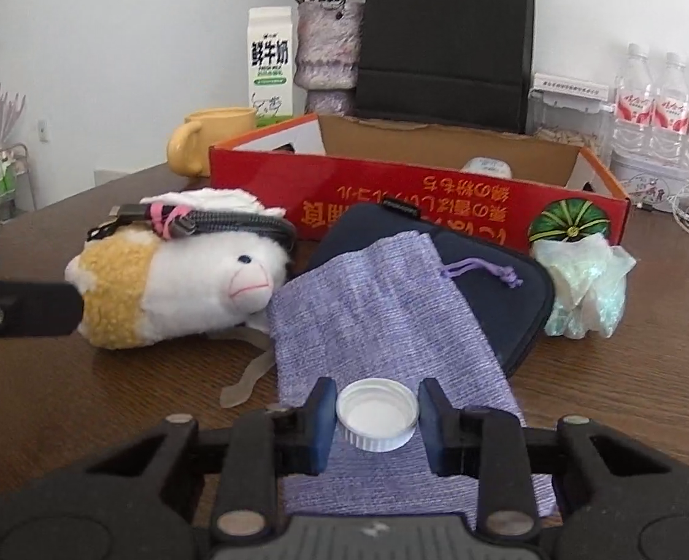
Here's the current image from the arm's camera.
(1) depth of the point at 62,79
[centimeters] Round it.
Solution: about 123 cm
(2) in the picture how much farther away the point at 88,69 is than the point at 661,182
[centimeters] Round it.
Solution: about 65 cm
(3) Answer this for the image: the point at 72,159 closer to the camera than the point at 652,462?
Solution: nope
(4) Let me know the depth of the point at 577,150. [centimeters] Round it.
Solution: about 46 cm
